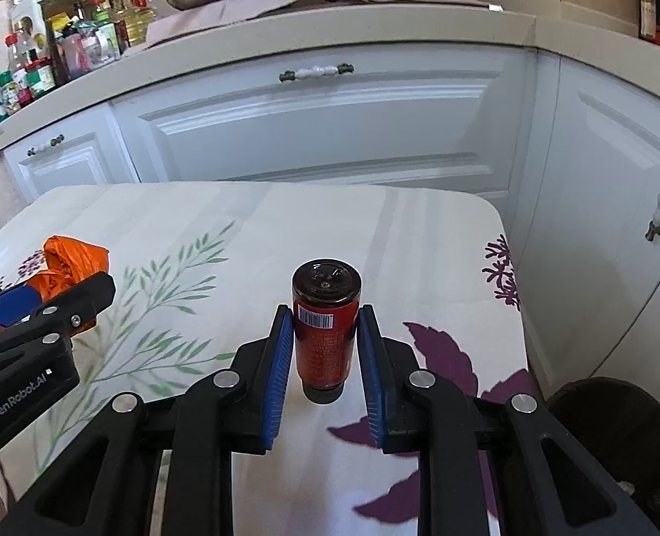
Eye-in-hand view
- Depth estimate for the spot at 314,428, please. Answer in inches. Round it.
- 6 inches.
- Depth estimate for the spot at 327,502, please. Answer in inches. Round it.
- 5 inches.
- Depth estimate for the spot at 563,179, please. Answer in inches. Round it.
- 19 inches.
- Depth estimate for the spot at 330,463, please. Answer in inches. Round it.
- 6 inches.
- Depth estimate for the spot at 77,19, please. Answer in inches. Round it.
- 20 inches.
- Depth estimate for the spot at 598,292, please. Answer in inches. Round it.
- 17 inches.
